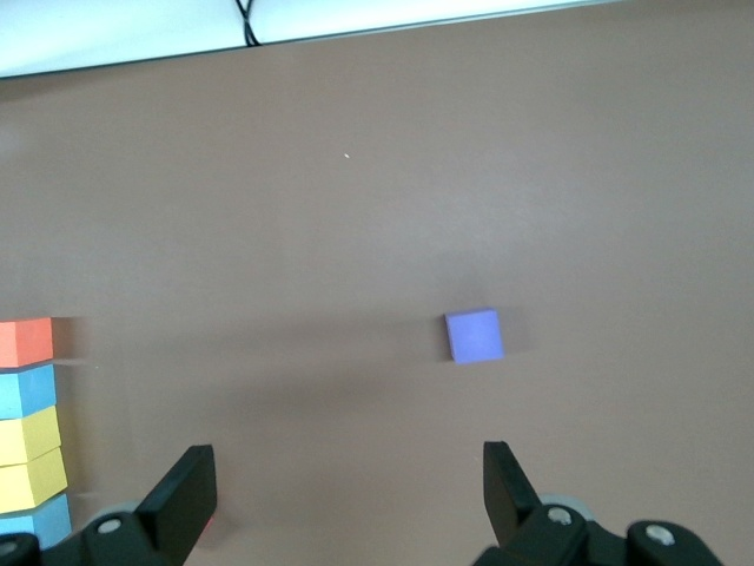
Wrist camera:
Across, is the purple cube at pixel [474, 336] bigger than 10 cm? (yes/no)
no
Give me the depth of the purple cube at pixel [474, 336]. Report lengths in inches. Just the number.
22.2
